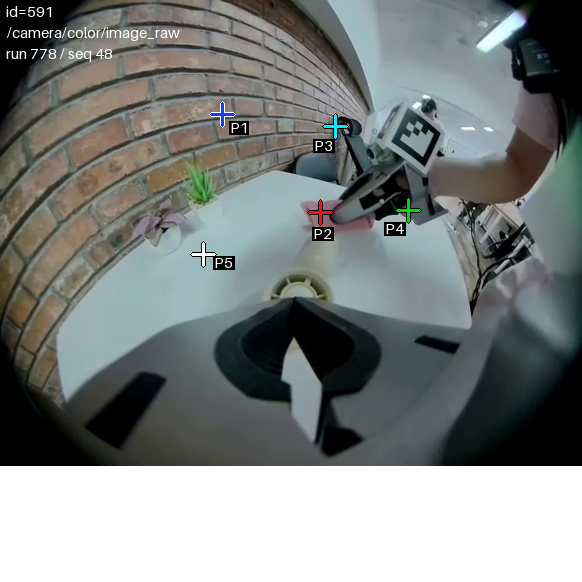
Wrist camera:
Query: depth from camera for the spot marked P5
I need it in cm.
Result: 19.4 cm
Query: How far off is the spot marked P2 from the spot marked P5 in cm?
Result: 19.8 cm
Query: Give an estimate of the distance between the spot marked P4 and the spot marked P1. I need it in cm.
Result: 42.6 cm
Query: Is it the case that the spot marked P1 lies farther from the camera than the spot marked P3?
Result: no
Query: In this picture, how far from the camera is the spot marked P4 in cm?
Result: 16.3 cm
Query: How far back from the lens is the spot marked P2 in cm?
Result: 21.1 cm
